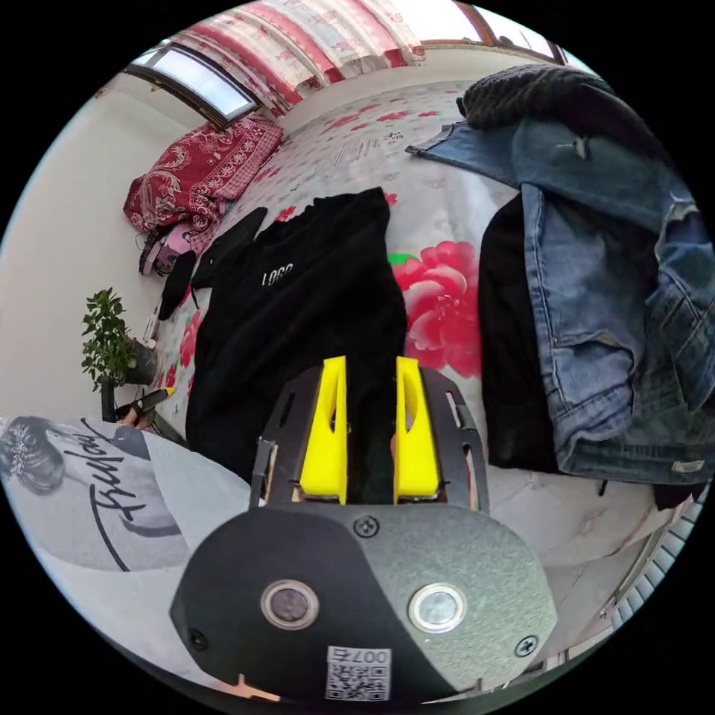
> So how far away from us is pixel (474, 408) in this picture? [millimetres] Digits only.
201
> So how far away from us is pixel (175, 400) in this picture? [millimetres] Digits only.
533
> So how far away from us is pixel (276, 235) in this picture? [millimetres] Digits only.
443
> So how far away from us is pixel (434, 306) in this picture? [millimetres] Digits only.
247
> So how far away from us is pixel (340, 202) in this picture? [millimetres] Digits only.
359
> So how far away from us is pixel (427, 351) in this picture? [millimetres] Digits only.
238
